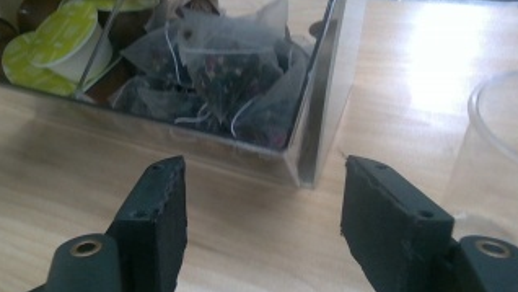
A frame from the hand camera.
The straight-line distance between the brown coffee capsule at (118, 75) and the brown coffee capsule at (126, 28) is 0.033 metres.
